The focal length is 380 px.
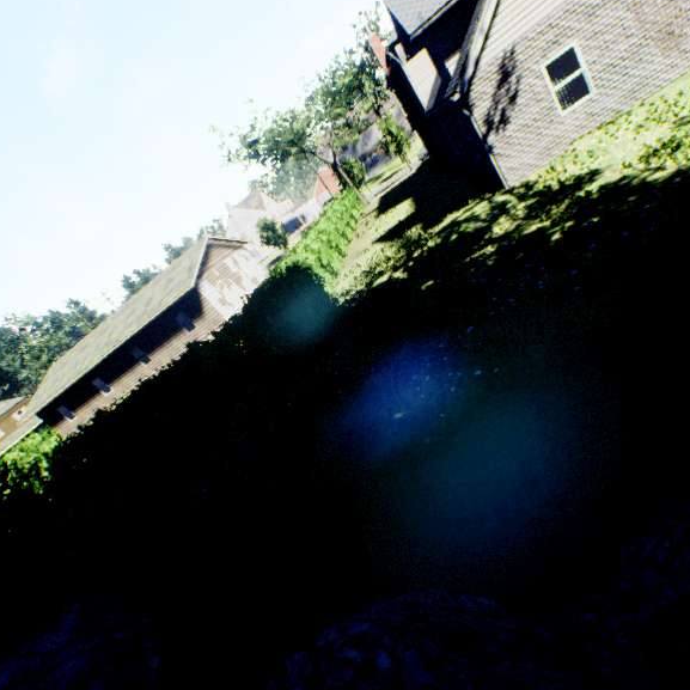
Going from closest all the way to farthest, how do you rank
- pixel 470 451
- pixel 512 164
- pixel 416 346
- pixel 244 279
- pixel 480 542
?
pixel 480 542, pixel 470 451, pixel 416 346, pixel 512 164, pixel 244 279

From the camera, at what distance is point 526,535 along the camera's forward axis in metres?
3.70

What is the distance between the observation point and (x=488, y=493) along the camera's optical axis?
430 cm

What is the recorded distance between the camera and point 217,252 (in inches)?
1201

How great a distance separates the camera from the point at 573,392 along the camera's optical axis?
463 centimetres

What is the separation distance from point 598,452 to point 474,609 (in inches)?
87.6

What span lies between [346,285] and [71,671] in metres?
15.3

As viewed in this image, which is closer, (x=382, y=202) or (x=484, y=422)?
(x=484, y=422)

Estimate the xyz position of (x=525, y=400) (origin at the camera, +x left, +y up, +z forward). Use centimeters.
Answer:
(-240, -73, 502)

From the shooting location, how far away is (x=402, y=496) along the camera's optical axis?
16.8 feet

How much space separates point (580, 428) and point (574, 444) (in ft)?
0.85

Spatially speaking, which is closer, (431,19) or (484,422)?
(484,422)

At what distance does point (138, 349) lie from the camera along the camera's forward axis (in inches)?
1268

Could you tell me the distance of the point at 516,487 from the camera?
417cm

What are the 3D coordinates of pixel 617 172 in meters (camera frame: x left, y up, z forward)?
(-6.30, 3.98, 8.71)

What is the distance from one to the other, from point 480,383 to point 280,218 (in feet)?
245

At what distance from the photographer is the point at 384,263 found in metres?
15.6

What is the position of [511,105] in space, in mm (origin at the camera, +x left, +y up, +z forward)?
(-5042, 7235, 11485)

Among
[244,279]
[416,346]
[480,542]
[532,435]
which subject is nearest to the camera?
[480,542]

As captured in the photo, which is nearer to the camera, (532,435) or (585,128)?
(532,435)

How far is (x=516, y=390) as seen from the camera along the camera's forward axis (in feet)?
17.2

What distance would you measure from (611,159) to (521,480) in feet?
30.5

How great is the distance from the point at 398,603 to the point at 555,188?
10881mm
